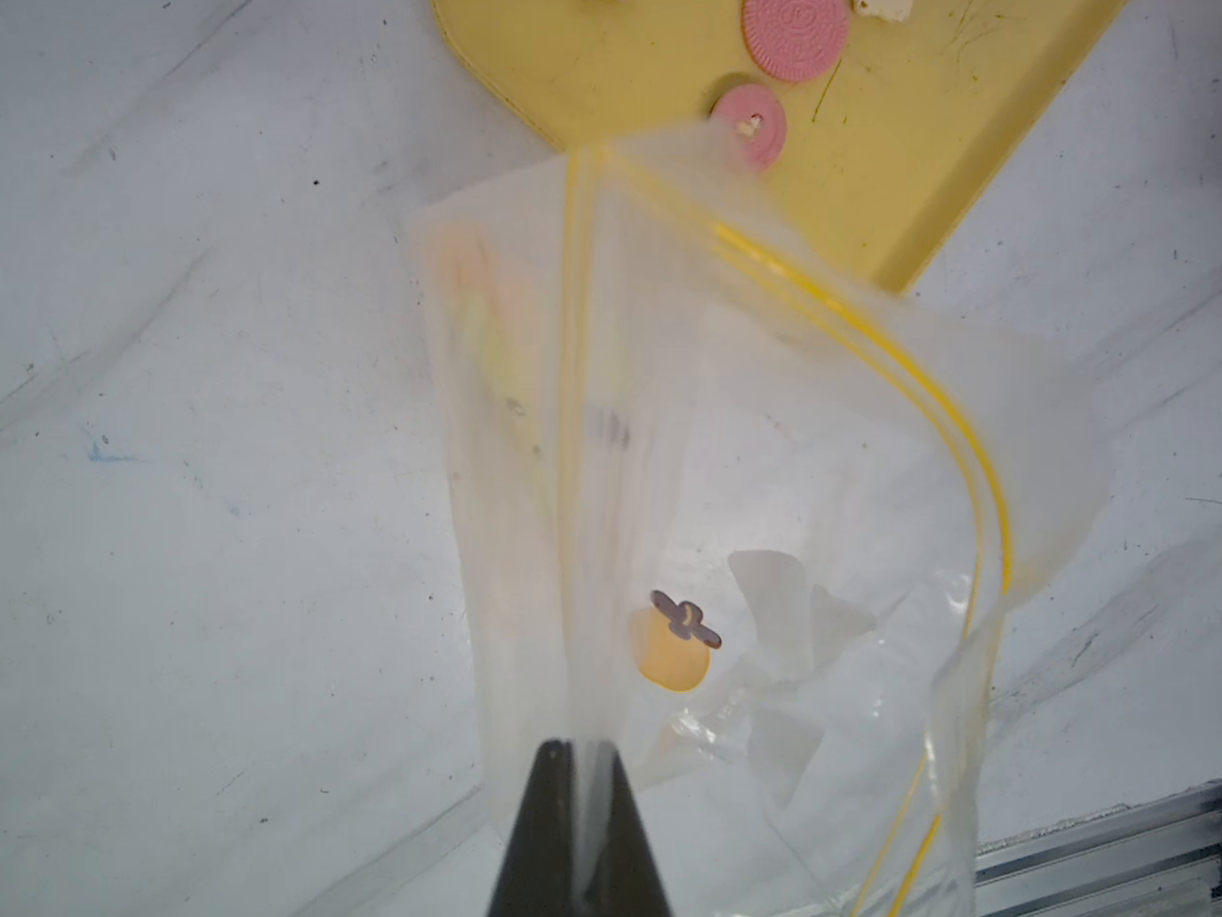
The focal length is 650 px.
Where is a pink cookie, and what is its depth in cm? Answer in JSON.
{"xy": [796, 17], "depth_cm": 24.9}
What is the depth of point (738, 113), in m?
0.252
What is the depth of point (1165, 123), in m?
0.285
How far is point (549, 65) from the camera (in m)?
0.241
